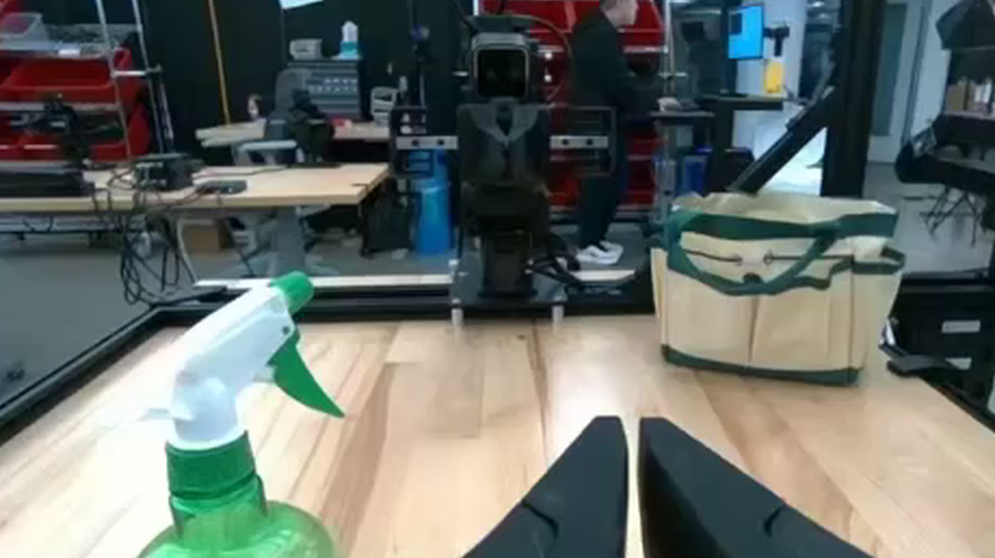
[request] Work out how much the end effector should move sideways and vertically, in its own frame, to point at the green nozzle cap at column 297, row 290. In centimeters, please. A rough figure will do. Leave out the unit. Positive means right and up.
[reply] -13, -3
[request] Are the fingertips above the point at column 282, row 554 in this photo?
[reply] yes
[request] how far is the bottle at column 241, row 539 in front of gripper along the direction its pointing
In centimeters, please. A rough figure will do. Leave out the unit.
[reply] 12
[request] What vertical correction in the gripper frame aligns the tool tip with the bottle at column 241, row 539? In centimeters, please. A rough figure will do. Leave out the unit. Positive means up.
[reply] -11
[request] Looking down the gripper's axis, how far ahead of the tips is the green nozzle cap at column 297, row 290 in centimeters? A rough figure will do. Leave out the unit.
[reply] 18
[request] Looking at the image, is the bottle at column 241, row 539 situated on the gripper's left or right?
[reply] left
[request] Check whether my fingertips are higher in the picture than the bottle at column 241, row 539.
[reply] yes
